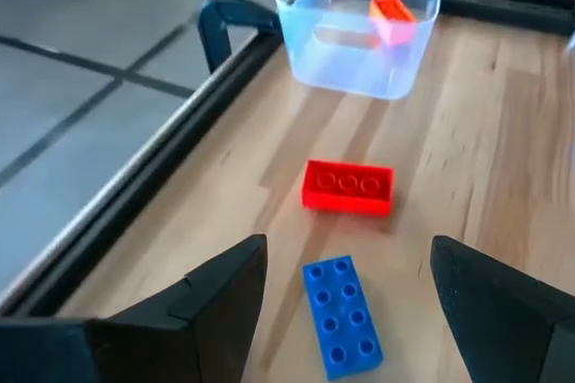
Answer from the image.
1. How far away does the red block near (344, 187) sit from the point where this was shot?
~24.9 centimeters.
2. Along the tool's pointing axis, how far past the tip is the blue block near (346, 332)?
~5.7 centimeters.
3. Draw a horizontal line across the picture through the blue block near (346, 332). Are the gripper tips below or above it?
Above.
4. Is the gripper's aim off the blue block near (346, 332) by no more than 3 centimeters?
No.
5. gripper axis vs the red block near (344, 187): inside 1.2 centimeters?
No.
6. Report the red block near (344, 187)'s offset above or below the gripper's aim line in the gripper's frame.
2.7 centimeters down.
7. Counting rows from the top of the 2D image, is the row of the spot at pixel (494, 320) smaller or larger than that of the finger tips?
Larger.
